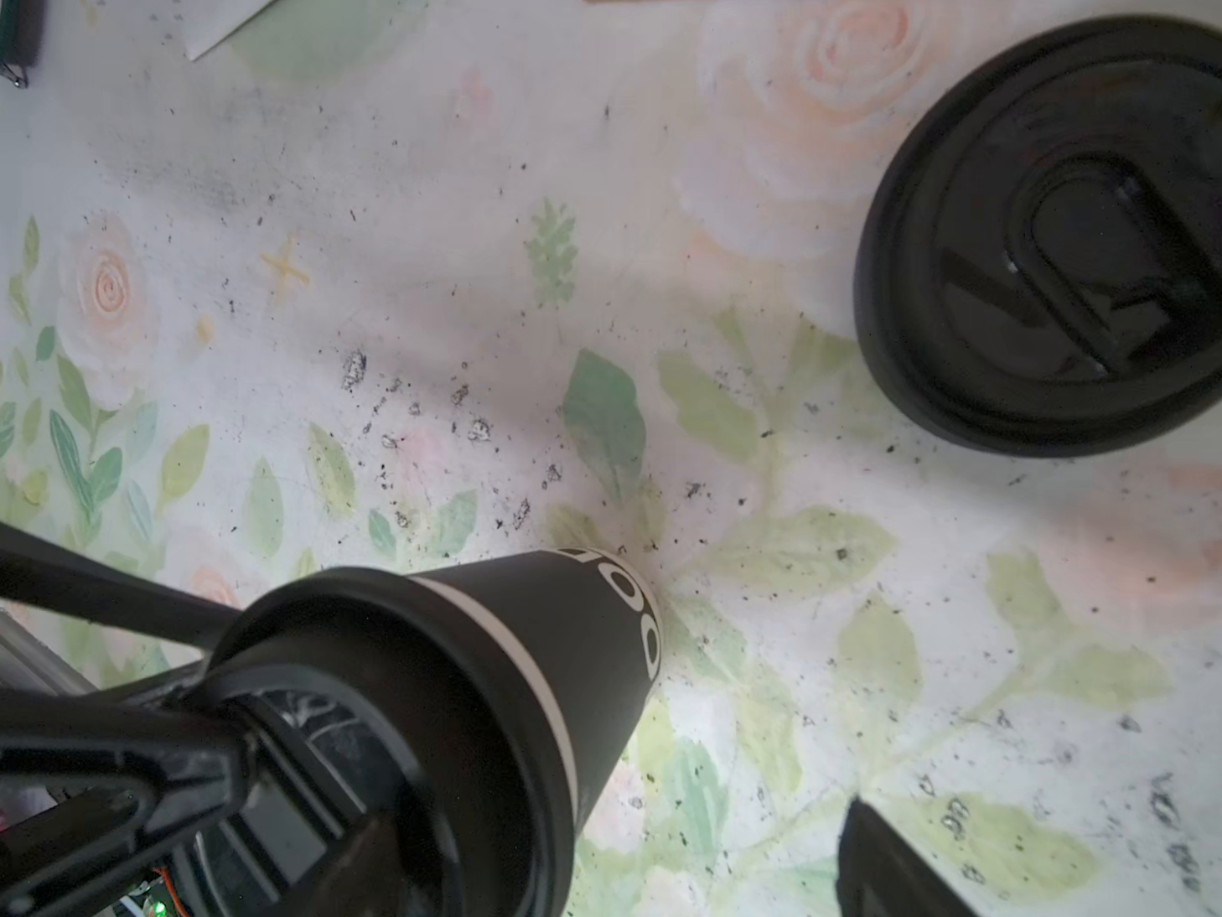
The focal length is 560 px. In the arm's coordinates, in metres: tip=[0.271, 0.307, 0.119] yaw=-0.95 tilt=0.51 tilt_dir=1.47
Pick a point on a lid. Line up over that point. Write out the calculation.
Lid: pixel (1090, 251)
Where the gripper would land: (748, 622)
Offset right in the image ≈ 0.077 m
Offset up in the image ≈ 0.099 m
Image right, in the arm's axes = (cos(yaw), sin(yaw)) = (cos(-0.95), sin(-0.95)) = (0.582, -0.813)
Image up, in the arm's axes = (-sin(yaw), cos(yaw)) = (0.813, 0.582)
Move = offset right × image right + offset up × image up = 0.077 × (0.582, -0.813) + 0.099 × (0.813, 0.582) = (0.125, -0.005) m
Goal = tip + move = (0.271, 0.307) + (0.125, -0.005) = (0.396, 0.302) m
Distance to move = √(0.125² + (-0.005)²) = 0.125 m
Already lined up (within 0.02 m)? 0.125 ≥ 0.02, so no
